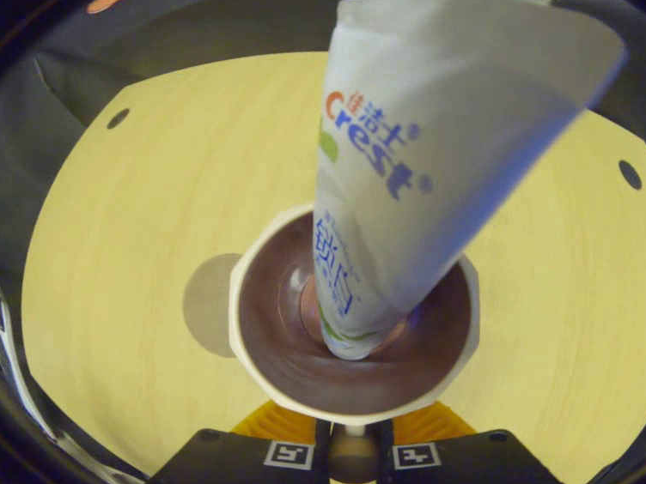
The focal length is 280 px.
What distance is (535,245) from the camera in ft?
0.609

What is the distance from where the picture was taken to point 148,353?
0.205 metres

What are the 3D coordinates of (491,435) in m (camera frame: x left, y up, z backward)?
(-0.050, -0.068, -0.052)

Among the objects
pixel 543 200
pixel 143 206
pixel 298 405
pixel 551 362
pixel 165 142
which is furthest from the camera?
pixel 165 142

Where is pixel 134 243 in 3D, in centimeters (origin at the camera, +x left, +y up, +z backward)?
(20.2, 0.1, -24.2)

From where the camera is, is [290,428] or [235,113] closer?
[290,428]

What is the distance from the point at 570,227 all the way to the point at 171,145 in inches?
17.60

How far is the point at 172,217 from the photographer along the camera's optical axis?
24.3cm

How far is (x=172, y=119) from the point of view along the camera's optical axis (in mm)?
297

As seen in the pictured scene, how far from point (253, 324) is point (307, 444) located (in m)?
0.047

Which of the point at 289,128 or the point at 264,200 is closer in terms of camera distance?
the point at 264,200

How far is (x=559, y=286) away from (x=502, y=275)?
6.5cm

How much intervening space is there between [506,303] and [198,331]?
0.255 metres

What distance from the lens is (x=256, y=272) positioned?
0.082 m

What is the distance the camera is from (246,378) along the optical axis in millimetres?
188

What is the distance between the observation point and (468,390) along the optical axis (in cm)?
16.0

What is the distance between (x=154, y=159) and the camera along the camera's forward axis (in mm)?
276

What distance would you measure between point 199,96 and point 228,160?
0.167 metres

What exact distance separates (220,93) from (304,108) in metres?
0.138

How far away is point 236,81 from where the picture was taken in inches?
11.86

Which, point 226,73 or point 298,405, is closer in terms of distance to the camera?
point 298,405

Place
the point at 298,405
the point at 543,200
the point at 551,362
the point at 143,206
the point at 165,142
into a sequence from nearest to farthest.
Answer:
the point at 298,405, the point at 551,362, the point at 543,200, the point at 143,206, the point at 165,142

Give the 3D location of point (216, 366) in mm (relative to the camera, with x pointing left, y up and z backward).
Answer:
(91, -114, -194)
